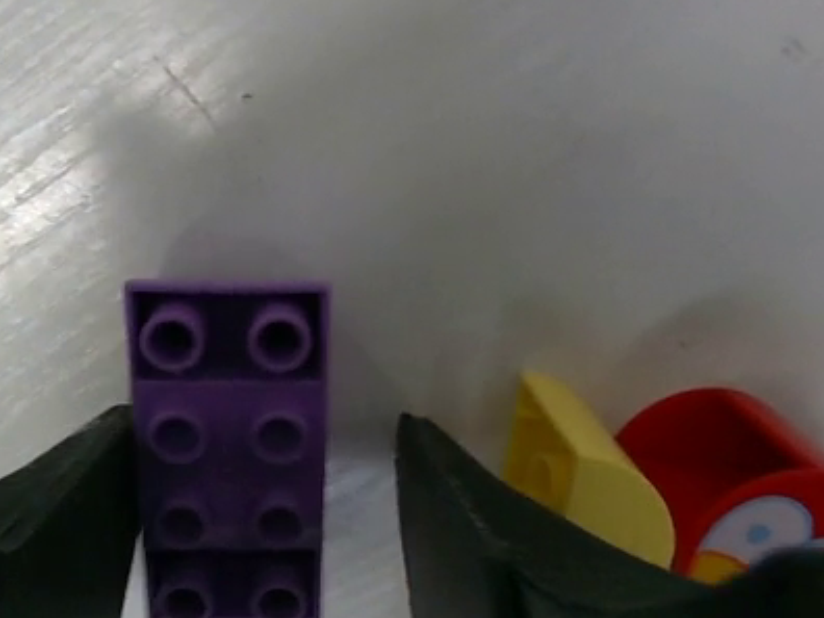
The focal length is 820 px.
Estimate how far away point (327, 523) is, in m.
0.158
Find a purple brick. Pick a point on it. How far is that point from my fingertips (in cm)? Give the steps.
Where the fingertips would meet: pixel (266, 430), depth ≈ 14.9 cm
Purple brick: pixel (227, 361), depth ≈ 12.4 cm
Forward = object depth - fingertip depth = 12.4 - 14.9 = -2.5 cm
Right of the fingertips ≈ -0.5 cm
Down from the fingertips ≈ -1.3 cm
Distance = √(forward² + right² + down²) = √((-2.5)² + (-0.5)² + (-1.3)²) = 2.9 cm
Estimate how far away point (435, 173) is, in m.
0.135
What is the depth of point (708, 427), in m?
0.142
